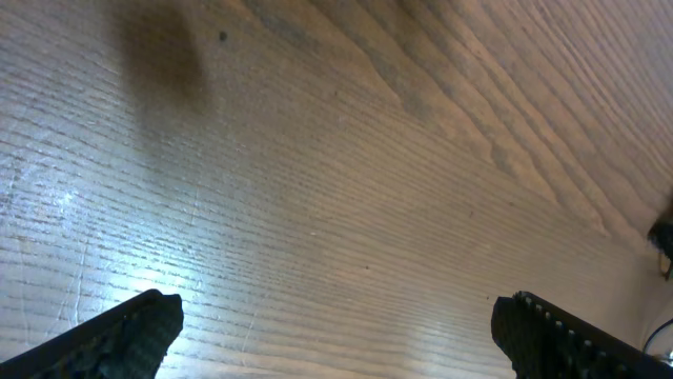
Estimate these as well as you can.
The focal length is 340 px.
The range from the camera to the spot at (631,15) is 23.7cm.
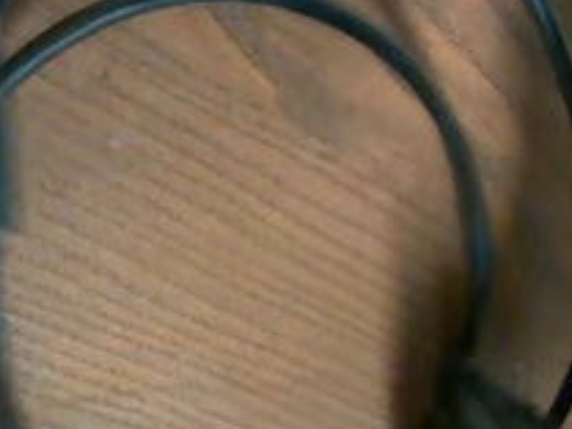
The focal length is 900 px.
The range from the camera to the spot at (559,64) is 23.7cm.
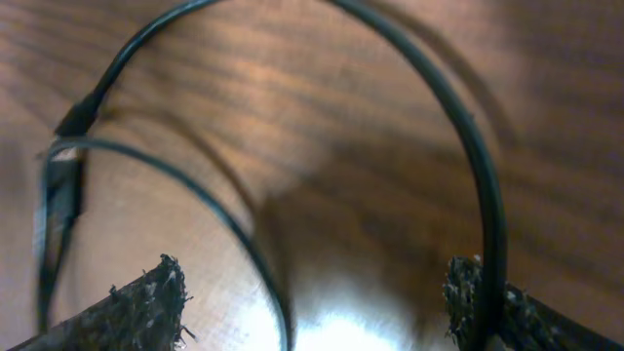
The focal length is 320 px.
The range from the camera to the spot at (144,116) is 14.5cm.
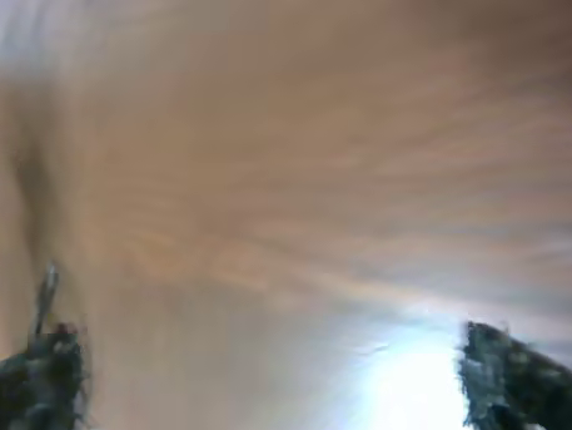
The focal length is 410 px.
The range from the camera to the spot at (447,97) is 18.8cm.
